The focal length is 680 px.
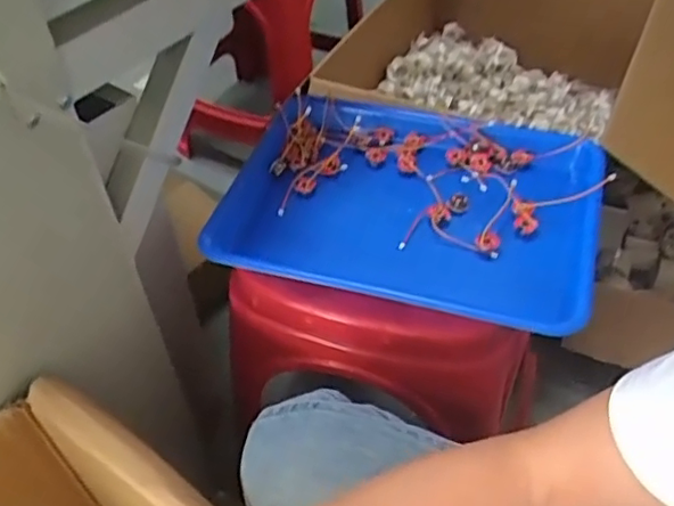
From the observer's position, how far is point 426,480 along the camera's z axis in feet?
1.304

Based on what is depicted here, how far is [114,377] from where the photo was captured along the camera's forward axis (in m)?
0.676

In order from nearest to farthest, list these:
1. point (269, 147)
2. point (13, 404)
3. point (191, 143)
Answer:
point (13, 404)
point (269, 147)
point (191, 143)

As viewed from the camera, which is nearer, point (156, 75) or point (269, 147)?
point (156, 75)

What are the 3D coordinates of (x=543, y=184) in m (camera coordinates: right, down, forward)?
(0.212, -0.071, 0.692)

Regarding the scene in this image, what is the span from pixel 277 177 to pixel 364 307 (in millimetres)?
196

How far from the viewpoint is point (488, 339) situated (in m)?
0.562

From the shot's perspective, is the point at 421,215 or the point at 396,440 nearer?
the point at 396,440

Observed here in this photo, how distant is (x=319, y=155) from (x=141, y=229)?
23.0cm

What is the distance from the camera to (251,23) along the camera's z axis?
47.90 inches

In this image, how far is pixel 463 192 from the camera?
627mm

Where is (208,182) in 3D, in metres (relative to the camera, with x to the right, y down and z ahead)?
(-0.279, -0.153, 1.472)

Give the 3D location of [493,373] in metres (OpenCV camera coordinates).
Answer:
(0.136, 0.104, 0.587)

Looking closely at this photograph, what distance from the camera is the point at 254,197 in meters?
0.650

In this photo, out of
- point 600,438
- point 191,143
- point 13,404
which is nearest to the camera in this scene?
point 600,438

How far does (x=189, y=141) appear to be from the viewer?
1445 millimetres

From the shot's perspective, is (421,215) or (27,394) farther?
(421,215)

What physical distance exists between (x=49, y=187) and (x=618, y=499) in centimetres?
43.7

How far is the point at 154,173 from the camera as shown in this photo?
1.754 ft

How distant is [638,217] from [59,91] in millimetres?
1010

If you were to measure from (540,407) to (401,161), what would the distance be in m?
0.584

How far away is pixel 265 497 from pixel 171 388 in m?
0.305

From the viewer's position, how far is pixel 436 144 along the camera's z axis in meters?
0.706
